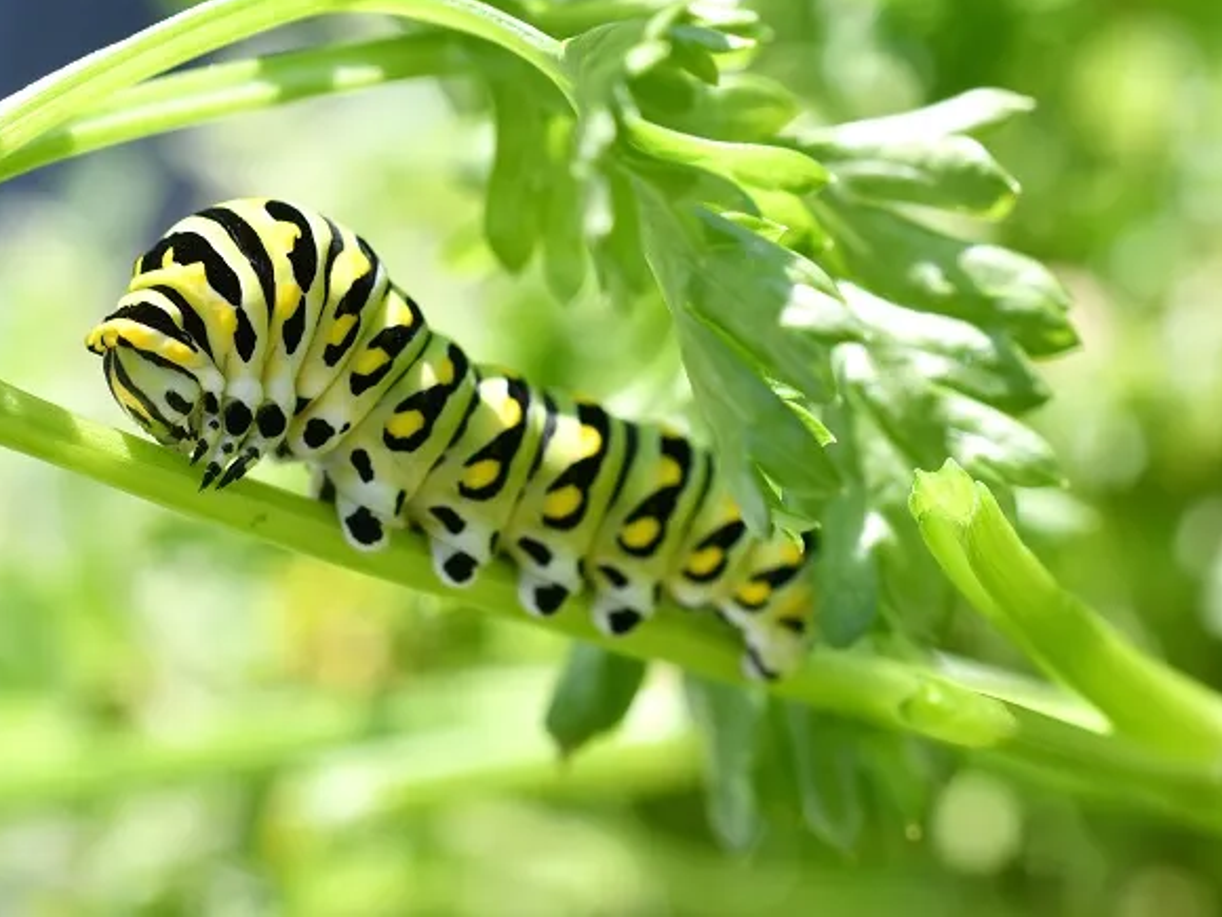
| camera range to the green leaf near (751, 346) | 14.5 centimeters |
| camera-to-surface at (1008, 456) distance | 15.8 centimeters |
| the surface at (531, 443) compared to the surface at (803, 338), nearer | the surface at (803, 338) |
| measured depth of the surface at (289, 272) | 16.0 centimeters |
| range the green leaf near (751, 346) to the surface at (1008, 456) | 2.1 centimeters |
